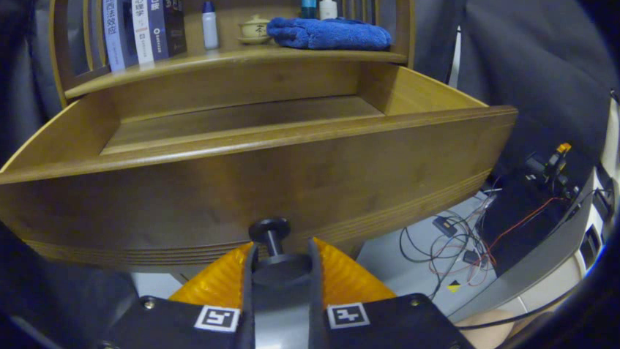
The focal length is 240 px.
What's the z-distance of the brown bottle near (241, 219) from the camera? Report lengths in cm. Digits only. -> not found
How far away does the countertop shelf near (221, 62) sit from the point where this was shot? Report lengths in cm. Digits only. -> 25.4
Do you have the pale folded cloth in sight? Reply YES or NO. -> NO
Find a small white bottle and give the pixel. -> (209, 25)
